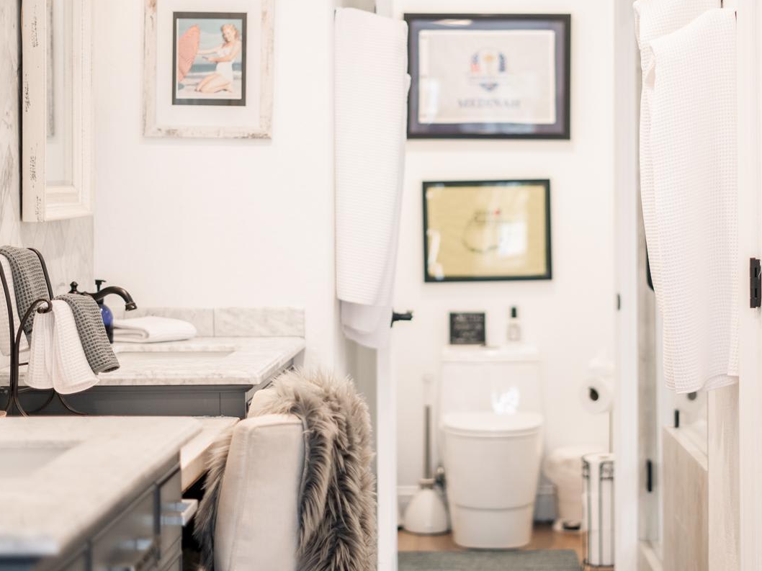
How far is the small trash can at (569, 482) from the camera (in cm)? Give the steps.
Endpoints: (584, 445), (558, 530)
True span ≈ 37.7 cm
Span in the image = √((584 - 558)² + (530 - 445)²) = 89 px
Focal length ≈ 1050 px
Depth = focal length × true span / span in the image = 1050 × 37.7 / 89 = 444.8 cm
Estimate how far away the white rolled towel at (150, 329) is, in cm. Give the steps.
Endpoints: (113, 329), (196, 329)
True span ≈ 21.0 cm
Span in the image = 196 - 113 = 83 px
Depth = focal length × true span / span in the image = 1050 × 21.0 / 83 = 265.7 cm
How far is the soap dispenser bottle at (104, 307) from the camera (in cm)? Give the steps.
Endpoints: (96, 279), (112, 342)
True span ≈ 16.3 cm
Span in the image = √((112 - 96)² + (342 - 279)²) = 65 px
Depth = focal length × true span / span in the image = 1050 × 16.3 / 65 = 263.3 cm
